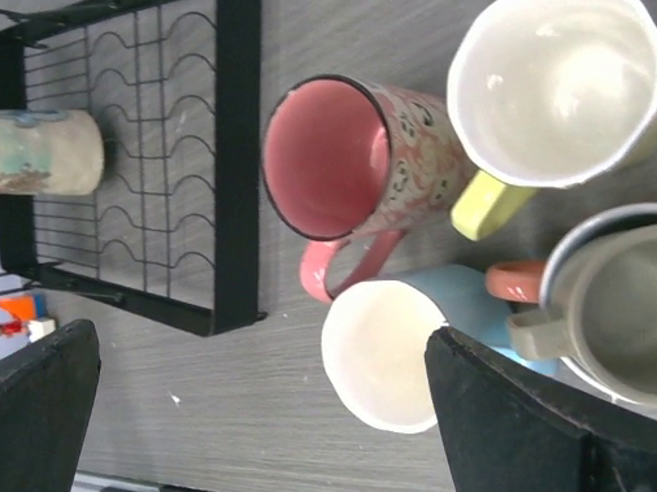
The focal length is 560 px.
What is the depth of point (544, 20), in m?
0.231
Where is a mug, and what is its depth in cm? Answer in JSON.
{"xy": [13, 152], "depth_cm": 52.9}
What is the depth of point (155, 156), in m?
0.543
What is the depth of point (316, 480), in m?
0.491
